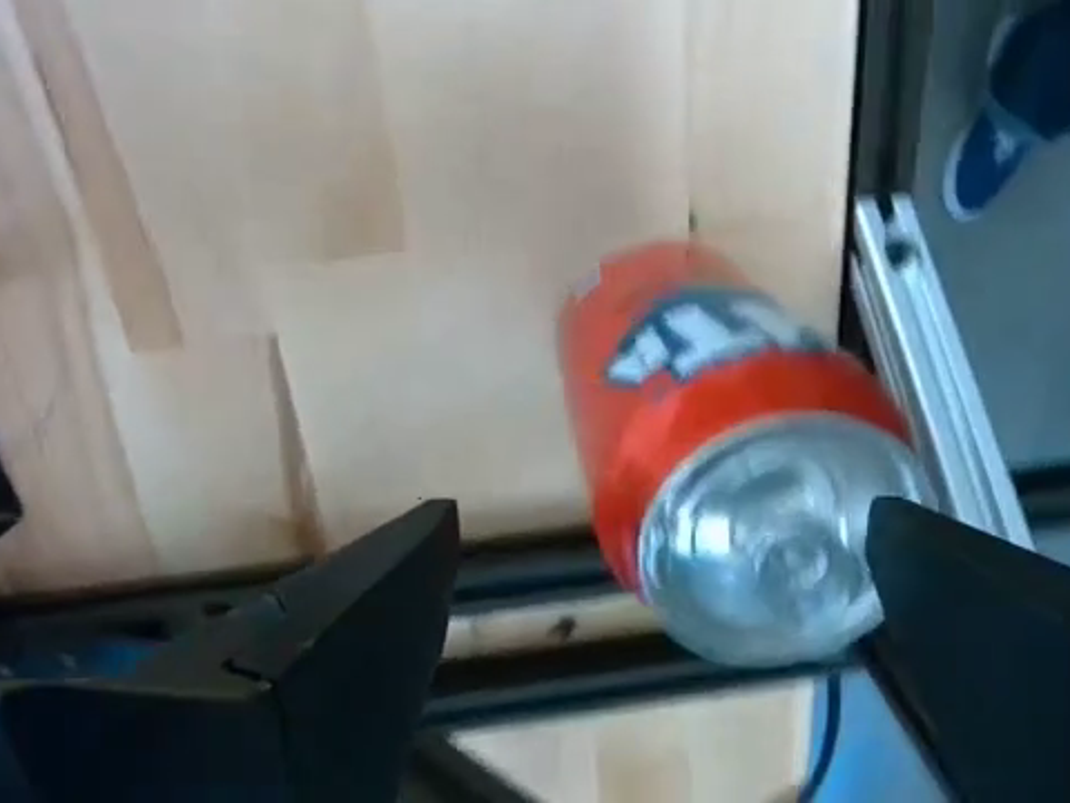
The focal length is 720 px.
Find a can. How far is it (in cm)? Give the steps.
Pixel: (736, 424)
Endpoints: (613, 570), (834, 349)
Size in pixels = sqrt((834 - 613)^2 + (570 - 349)^2) = 313 px
True size: about 6.1 cm
Distance = focal length * true size / size in pixels = 720 * 6.1 / 313 = 14.0 cm
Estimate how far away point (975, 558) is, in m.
0.082
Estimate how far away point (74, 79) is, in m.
0.192
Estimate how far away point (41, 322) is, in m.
0.215
